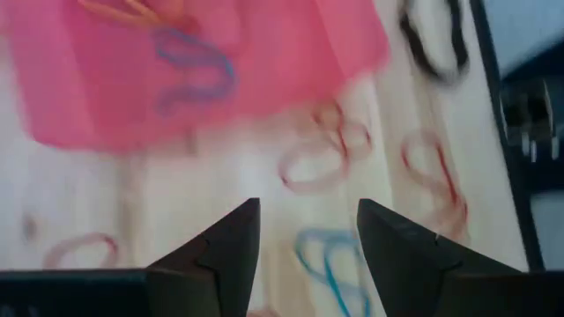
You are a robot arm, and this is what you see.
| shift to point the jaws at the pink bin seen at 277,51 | Left by 1.8 cm and up by 6.1 cm |
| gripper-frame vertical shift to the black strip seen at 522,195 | Down by 8.2 cm |
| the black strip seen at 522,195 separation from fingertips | 31.4 cm |
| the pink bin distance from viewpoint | 27.5 cm |
